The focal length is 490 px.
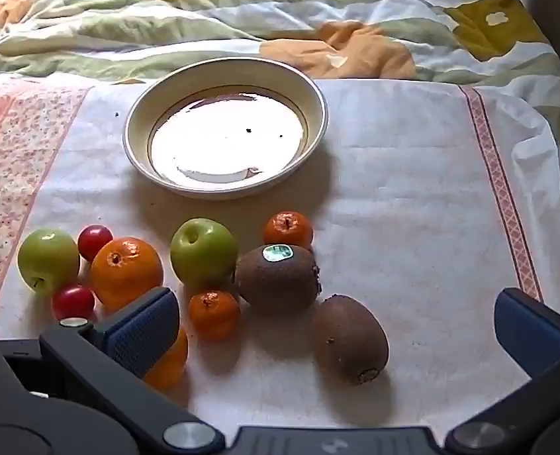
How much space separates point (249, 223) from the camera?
426mm

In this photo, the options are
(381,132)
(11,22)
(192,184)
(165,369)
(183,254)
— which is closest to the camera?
(165,369)

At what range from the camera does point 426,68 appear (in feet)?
2.71

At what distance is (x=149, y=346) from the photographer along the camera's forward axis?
11.6cm

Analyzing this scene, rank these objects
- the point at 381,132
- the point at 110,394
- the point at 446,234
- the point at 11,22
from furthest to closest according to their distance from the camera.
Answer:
the point at 11,22
the point at 381,132
the point at 446,234
the point at 110,394

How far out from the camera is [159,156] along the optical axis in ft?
1.55

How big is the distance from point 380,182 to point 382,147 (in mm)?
48

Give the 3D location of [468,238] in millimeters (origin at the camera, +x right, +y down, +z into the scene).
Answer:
(160, 12, 402)

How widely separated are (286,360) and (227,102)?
29.0cm

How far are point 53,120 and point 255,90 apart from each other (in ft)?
0.80

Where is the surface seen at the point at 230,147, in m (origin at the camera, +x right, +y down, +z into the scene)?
(-0.049, -0.077, 0.476)

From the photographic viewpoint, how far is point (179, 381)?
34.2 centimetres

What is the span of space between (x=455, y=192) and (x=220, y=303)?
0.774ft

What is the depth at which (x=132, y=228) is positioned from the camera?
42.8 centimetres

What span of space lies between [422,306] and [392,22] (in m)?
0.70

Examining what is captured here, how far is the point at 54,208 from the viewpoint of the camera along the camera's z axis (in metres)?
0.45

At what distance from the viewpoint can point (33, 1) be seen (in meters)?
1.06

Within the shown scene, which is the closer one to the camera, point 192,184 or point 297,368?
point 297,368

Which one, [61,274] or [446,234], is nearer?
[61,274]

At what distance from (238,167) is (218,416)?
0.23 meters

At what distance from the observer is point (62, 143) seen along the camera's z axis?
1.651ft

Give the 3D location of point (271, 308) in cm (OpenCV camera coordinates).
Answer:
(-0.6, 5.8, 35.4)

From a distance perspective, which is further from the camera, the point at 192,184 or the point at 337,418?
the point at 192,184
